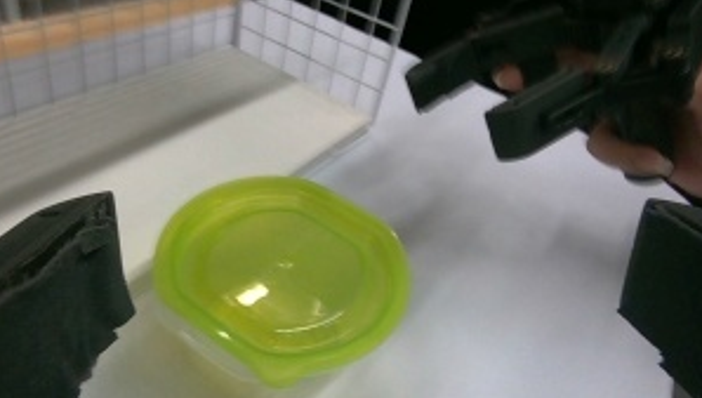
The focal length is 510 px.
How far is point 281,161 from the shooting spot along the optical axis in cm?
34.3

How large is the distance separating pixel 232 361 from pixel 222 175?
0.164m

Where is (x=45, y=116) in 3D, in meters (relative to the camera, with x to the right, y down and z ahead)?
(-0.197, -0.053, 0.317)

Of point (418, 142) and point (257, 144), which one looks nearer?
point (257, 144)

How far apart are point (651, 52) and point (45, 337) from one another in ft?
0.766

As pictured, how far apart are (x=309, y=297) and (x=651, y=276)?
0.138 metres

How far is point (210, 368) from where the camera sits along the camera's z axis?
231 millimetres

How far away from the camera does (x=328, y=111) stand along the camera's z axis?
0.405 meters

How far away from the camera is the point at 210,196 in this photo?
0.225 meters

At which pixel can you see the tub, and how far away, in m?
(279, 274), 0.210 m

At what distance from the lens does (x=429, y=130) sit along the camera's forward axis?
45.1cm

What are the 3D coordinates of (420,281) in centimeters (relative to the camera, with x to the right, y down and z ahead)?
(4.1, 4.9, 30.6)

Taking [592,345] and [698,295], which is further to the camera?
[592,345]

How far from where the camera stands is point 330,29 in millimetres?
578

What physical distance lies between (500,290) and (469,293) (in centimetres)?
2.2

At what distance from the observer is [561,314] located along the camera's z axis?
1.031 ft

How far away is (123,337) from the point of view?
230mm

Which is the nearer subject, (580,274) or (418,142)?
(580,274)
